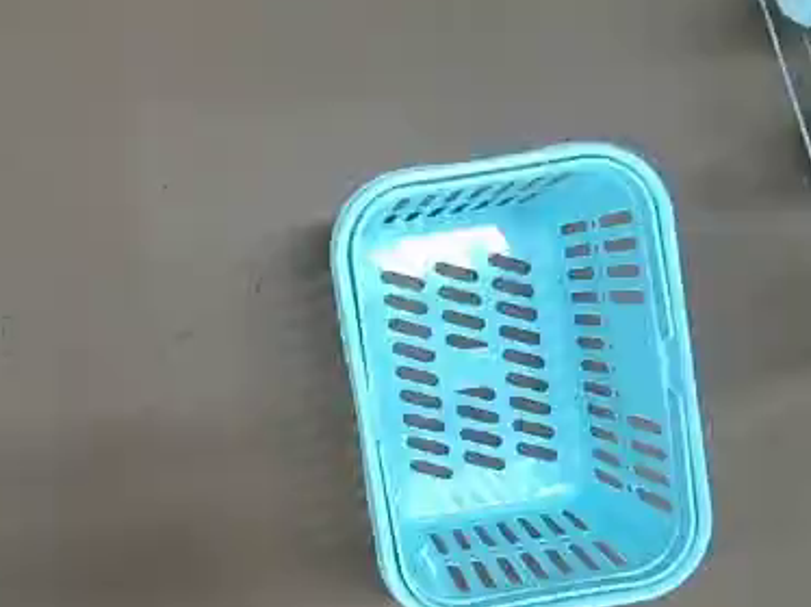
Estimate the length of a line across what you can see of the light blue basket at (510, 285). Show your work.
Real size ≈ 19.7 cm
Edges: (359, 412), (691, 360)
Size in the image = √((691 − 359)² + (412 − 360)²) = 336 px
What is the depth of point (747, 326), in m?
0.646
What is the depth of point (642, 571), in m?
0.509
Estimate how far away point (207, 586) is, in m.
0.646
